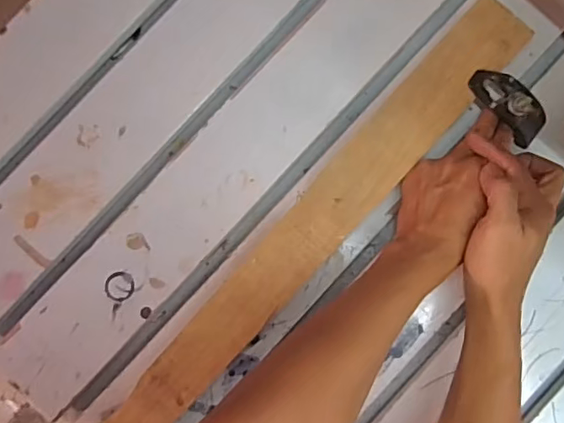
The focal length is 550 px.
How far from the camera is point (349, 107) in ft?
1.746

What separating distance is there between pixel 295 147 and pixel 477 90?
0.176m

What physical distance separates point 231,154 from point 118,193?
11.5 centimetres

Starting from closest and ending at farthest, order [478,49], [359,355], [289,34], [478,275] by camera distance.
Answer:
[359,355], [478,275], [478,49], [289,34]

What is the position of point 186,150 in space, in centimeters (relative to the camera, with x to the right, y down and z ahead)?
(-9.0, -5.8, 53.4)

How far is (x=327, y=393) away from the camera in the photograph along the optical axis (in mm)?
348

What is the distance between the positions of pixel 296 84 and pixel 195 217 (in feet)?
0.523

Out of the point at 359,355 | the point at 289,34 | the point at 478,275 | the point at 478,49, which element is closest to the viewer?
the point at 359,355

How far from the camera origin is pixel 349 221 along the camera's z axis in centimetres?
48.3

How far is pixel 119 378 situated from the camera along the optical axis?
0.523 meters

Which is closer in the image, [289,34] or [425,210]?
[425,210]

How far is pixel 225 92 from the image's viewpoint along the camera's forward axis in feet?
1.754

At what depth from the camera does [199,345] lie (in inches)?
19.09

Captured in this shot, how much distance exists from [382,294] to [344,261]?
0.394 ft

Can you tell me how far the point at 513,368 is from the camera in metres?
0.402

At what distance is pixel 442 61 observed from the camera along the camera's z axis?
482 mm

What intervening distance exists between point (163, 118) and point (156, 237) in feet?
0.378

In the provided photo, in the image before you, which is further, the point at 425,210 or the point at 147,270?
the point at 147,270

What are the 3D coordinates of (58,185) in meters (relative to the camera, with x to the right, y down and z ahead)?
(-0.211, -0.025, 0.539)

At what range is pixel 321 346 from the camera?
14.43 inches

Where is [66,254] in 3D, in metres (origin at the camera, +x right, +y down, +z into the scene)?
(-0.202, 0.041, 0.535)

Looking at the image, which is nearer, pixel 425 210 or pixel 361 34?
pixel 425 210

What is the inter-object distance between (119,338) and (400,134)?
1.054 ft
